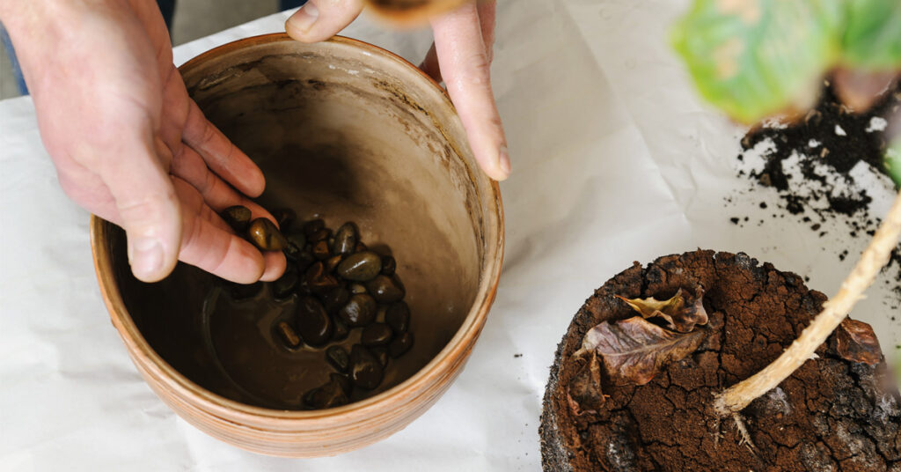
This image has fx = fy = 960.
What's the minimum gripper opening that fits around the pile of pebbles?

Approx. 8.1 cm.

Please estimate the real-world length of the pile of pebbles, taking its longest visible dimension.

Approx. 12.8 cm.

How far should the jaws open to grab the plant leaf at (638, 349)?

Approx. 3.1 cm.

